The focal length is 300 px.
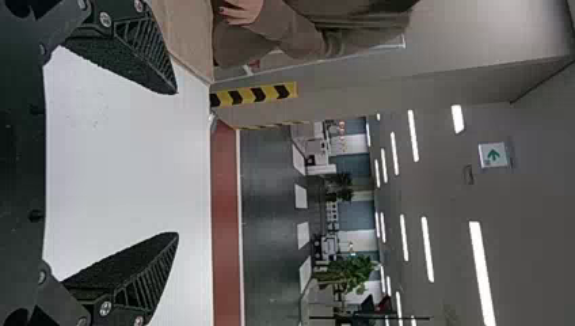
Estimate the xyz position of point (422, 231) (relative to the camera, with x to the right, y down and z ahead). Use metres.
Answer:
(2.825, 1.511, 6.349)

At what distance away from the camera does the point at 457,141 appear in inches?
159.68

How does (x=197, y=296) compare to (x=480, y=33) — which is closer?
(x=197, y=296)

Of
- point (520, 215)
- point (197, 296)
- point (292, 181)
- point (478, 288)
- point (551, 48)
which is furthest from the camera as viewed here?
point (292, 181)

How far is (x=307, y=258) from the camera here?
7.63 metres

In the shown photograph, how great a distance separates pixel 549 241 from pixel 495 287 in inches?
48.89

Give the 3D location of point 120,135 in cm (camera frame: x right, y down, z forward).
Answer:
(-23.5, -3.6, 40.0)

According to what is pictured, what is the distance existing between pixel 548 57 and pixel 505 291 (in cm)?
243.3

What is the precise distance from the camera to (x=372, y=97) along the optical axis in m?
2.46

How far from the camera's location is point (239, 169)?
10.832ft

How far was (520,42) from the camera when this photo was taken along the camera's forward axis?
2001 mm

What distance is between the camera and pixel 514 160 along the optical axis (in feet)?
9.02

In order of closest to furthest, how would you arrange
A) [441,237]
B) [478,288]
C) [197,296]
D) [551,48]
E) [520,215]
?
[197,296], [551,48], [520,215], [478,288], [441,237]

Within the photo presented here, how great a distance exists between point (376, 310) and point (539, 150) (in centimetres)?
480.8

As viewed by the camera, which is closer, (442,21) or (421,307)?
(442,21)

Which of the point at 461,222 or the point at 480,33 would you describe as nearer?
the point at 480,33

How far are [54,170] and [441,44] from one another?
2.38 m

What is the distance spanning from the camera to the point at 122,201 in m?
0.40

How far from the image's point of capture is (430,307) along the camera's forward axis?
615.0cm

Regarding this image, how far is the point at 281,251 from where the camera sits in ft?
16.16

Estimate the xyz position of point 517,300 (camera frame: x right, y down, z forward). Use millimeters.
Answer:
(2228, 1374, 2885)

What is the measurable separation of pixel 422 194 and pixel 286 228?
9.603 feet

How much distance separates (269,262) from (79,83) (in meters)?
4.14
